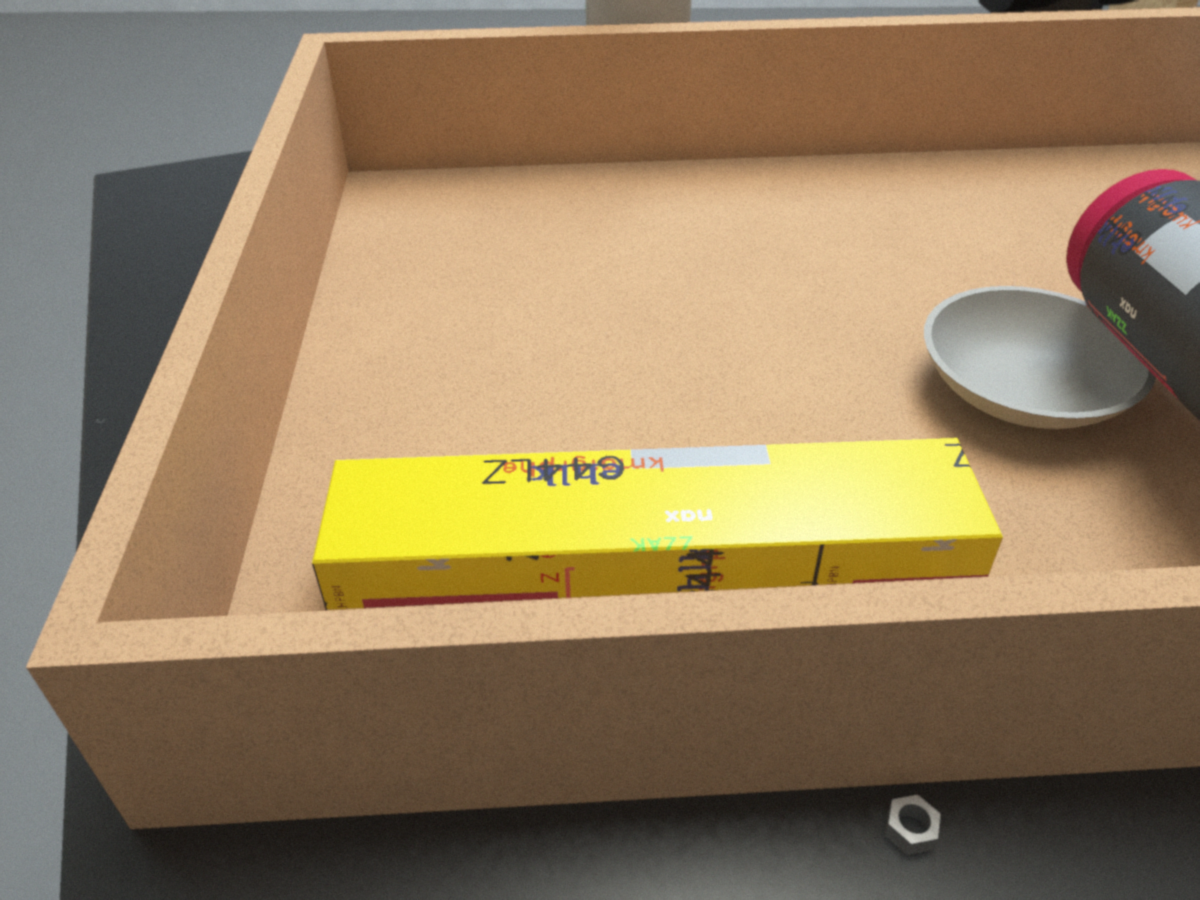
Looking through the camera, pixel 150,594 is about two hundred seventy-two millimetres away.
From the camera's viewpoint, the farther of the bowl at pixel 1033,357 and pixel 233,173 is pixel 233,173.
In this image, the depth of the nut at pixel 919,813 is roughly two hundred seventy-nine millimetres.
